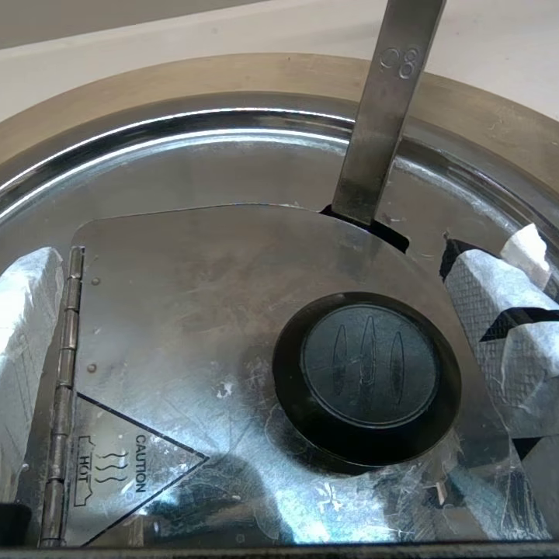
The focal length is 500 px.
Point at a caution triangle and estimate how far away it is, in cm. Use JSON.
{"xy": [133, 463], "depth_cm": 13.6}
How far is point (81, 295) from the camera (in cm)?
16.5
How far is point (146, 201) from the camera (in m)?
0.183
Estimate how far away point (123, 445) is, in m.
0.139
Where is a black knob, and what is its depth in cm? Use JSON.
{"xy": [363, 359], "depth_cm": 12.1}
